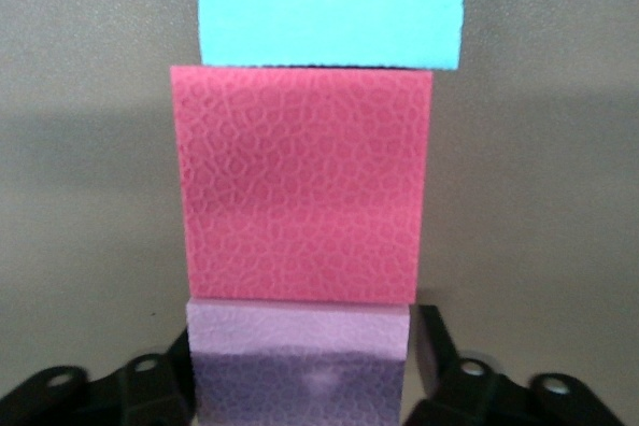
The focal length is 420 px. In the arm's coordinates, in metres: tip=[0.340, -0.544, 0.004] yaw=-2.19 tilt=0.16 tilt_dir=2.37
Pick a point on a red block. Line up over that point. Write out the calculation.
Red block: at (301, 182)
Spot straight below the gripper: (323, 315)
Offset right in the picture: about 0.003 m
Offset up in the picture: about 0.076 m
Picture right, in the arm's axes = (cos(yaw), sin(yaw)) = (cos(-2.19), sin(-2.19)) = (-0.580, -0.814)
Picture up, in the arm's axes = (-sin(yaw), cos(yaw)) = (0.814, -0.580)
Move = offset right * picture right + offset up * picture up = 0.003 * (-0.580, -0.814) + 0.076 * (0.814, -0.580) = (0.060, -0.047) m
New position = tip + move = (0.340, -0.544) + (0.060, -0.047) = (0.400, -0.591) m
Length of the move = sqrt(0.060^2 + (-0.047)^2) = 0.076 m
Lined up before moving (within 0.02 m)? 0.076 >= 0.02, so no
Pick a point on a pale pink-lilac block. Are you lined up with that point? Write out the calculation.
Pale pink-lilac block: at (299, 356)
Spot straight below the gripper: (323, 315)
Offset right in the picture: about 0.000 m
Offset up in the picture: about 0.028 m (measured in the arm's xy plane; from this camera angle, the point appears below the landing spot)
Picture right, in the arm's axes = (cos(yaw), sin(yaw)) = (cos(-2.19), sin(-2.19)) = (-0.580, -0.814)
Picture up, in the arm's axes = (-sin(yaw), cos(yaw)) = (0.814, -0.580)
Move = offset right * picture right + offset up * picture up = 0.000 * (-0.580, -0.814) + 0.028 * (0.814, -0.580) = (0.023, -0.016) m
New position = tip + move = (0.340, -0.544) + (0.023, -0.016) = (0.363, -0.560) m
Length of the move = sqrt(0.023^2 + (-0.016)^2) = 0.028 m
Lined up (within 0.02 m)? 0.028 >= 0.02, so no
